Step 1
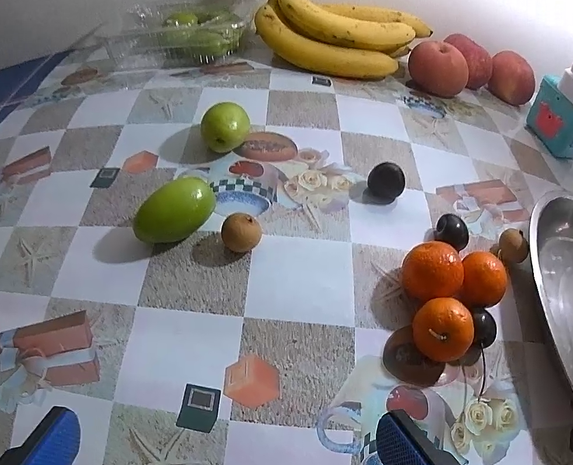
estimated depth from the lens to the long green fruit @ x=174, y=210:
214 millimetres
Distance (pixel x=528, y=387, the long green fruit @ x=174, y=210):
266 millimetres
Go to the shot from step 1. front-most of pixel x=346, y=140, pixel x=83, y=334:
pixel x=83, y=334
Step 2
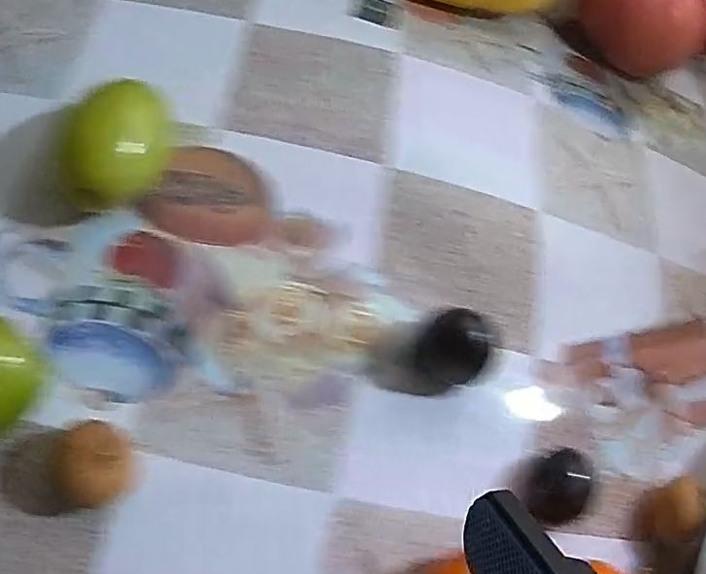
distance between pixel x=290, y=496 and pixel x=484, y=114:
178 millimetres
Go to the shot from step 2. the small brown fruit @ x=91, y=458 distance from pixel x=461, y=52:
235 millimetres
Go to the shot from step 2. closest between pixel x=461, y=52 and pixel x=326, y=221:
pixel x=326, y=221
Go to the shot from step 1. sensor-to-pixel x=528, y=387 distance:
189 millimetres
